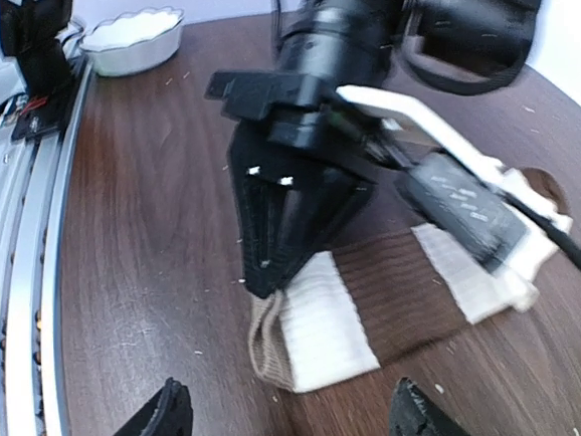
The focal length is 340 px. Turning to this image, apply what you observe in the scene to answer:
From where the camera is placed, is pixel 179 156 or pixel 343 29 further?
pixel 179 156

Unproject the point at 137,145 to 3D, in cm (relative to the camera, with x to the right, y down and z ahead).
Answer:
(-13.4, -6.4, 27.4)

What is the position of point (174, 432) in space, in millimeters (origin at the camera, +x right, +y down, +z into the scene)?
(-33, 61, 80)

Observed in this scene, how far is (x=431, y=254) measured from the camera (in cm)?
21.2

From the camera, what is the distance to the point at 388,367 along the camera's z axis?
0.17m

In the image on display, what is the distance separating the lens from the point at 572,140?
32.3 centimetres

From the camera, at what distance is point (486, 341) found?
17.4cm

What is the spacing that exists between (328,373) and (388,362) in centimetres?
3.4

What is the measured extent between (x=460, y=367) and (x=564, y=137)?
34.7 cm

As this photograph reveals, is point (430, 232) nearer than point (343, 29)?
No

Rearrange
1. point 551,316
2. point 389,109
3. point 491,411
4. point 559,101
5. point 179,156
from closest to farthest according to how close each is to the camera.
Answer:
point 389,109, point 491,411, point 551,316, point 179,156, point 559,101

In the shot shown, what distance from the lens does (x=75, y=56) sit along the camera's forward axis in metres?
0.39

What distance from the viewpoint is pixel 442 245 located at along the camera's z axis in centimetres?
21.7

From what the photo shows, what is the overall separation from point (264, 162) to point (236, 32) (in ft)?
1.24

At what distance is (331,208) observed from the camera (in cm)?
15.5

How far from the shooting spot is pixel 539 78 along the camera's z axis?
1.424 ft

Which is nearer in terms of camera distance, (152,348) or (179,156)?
(152,348)

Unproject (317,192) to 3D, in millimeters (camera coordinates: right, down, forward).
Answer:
(11, -11, 142)

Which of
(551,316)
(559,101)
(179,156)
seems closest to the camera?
(551,316)

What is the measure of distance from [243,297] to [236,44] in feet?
1.16

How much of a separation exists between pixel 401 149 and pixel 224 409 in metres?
0.15

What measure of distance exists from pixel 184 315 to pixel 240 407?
0.199 ft

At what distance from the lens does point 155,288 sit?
0.19m
